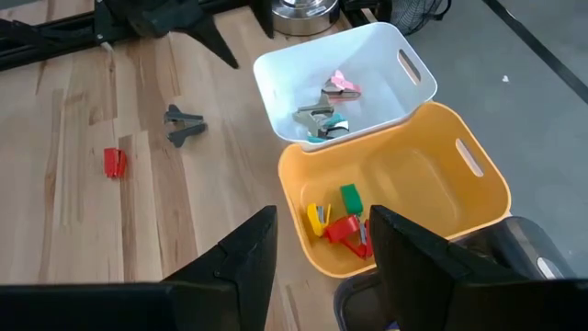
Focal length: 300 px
[request] Relative to the yellow bin near column 478, row 197, how far back does the spot at pixel column 312, row 173 sit? In cm, please.
[reply] 5.5 centimetres
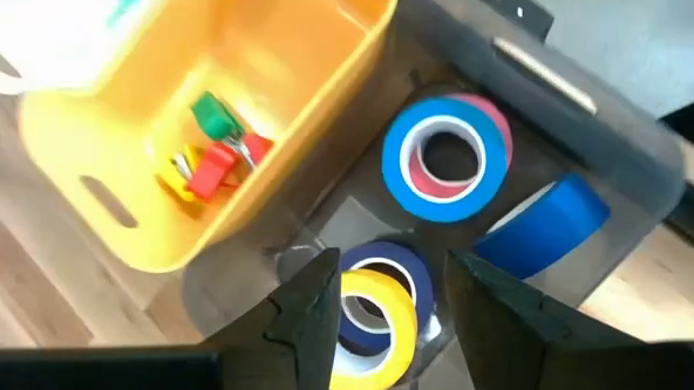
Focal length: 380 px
[request] Relative to the spot at pixel column 474, row 81, how far back does the yellow bin near column 331, row 56 sit? In cm, please.
[reply] 3.7 centimetres
